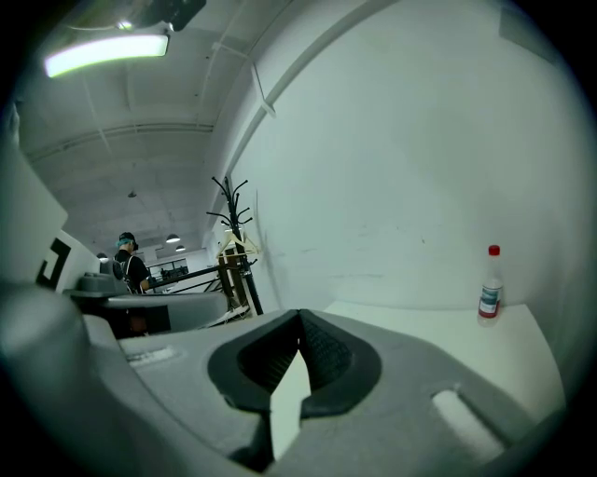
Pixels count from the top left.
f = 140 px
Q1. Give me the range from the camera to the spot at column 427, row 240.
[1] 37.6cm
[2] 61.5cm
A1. 1

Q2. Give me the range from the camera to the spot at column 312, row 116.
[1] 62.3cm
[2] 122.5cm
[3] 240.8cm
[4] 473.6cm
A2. 1

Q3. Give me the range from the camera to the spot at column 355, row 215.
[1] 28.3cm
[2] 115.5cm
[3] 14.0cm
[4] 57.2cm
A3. 4

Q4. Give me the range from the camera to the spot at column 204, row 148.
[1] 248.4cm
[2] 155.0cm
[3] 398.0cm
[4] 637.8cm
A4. 1

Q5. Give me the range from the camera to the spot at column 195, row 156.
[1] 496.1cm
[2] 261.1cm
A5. 2

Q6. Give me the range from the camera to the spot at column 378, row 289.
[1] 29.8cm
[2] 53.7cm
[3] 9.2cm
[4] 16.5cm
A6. 2

